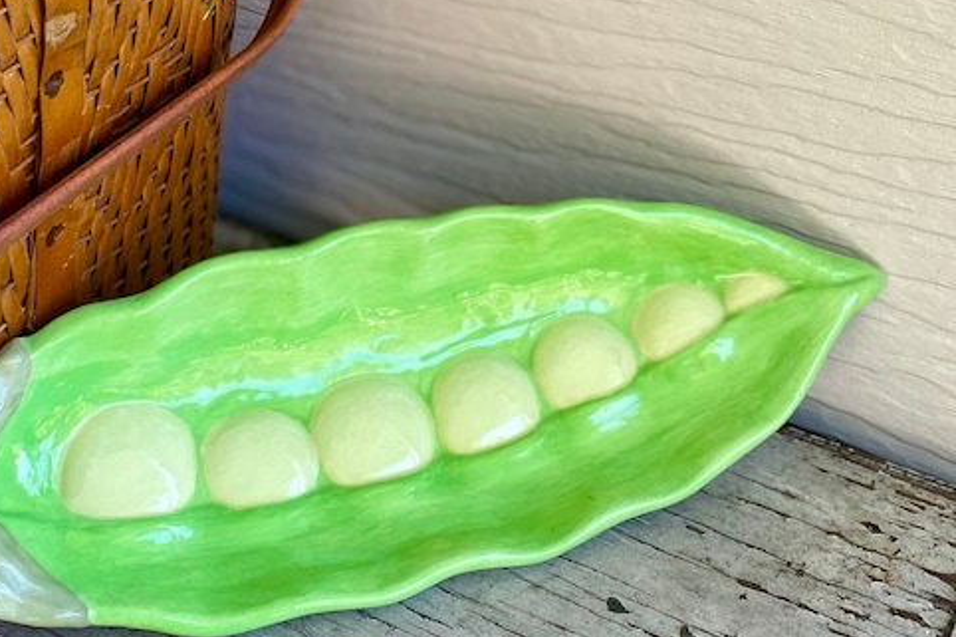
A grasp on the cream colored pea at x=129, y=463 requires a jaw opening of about 3.9 cm.
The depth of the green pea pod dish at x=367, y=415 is 73.1 cm.
